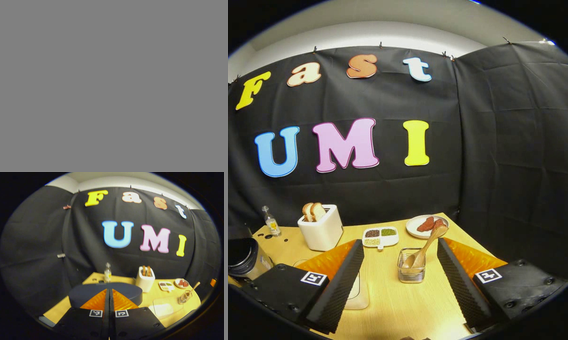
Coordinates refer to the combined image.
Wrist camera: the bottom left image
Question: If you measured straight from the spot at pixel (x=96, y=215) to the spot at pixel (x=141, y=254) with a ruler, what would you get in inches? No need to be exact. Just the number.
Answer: 27

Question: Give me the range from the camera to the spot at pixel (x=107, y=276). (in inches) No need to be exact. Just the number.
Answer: 26

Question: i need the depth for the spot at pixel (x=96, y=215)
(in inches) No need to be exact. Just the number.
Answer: 28

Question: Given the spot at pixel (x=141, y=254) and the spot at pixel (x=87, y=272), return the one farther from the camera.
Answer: spot at pixel (x=87, y=272)

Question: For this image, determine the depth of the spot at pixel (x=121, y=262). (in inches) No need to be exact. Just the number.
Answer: 30

